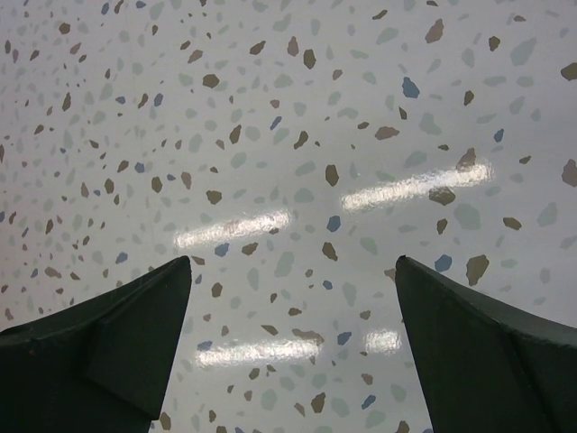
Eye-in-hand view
Can you estimate how far the surface at (251, 71) is from the surface at (125, 325) (millimetres)? Just the number.
Answer:
332
Can you estimate how far the surface at (63, 138) is from the surface at (500, 235) (millimetres)? Just the number.
Answer:
512
Can you estimate how far the surface at (533, 318) is from the surface at (72, 380) (millimetres)? Just the number.
Answer:
101
